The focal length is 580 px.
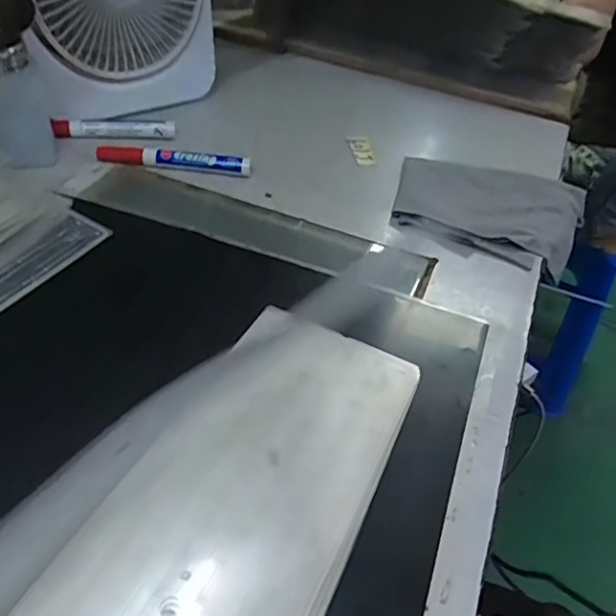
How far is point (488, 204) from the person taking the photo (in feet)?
1.787

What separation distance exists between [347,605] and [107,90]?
516 millimetres

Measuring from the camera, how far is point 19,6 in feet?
1.564

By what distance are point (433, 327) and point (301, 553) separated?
0.194 m

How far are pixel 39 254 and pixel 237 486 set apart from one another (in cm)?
22.6

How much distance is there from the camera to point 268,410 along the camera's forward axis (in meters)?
0.333

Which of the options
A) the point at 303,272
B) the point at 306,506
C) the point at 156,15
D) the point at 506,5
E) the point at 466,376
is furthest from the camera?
the point at 506,5

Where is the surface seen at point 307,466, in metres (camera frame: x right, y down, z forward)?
(0.000, 0.086, 0.317)

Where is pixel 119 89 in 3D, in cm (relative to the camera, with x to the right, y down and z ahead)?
(-19.0, -21.9, 58.4)

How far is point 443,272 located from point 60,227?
0.293 meters

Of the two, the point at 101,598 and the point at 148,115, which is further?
the point at 148,115

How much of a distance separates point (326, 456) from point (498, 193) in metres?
0.356

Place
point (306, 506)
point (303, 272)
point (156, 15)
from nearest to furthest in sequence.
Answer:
point (306, 506)
point (303, 272)
point (156, 15)

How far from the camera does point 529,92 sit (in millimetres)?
790

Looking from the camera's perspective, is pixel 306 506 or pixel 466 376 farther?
pixel 466 376

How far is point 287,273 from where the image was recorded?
466mm

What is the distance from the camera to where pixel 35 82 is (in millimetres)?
508

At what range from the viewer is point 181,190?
0.530 meters

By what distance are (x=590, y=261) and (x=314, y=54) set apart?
0.830 metres

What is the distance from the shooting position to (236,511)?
0.294 metres

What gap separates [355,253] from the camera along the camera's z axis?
47.2cm

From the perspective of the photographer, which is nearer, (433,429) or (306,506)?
(306,506)

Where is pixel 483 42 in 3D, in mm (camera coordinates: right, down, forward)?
(232, -351, 771)
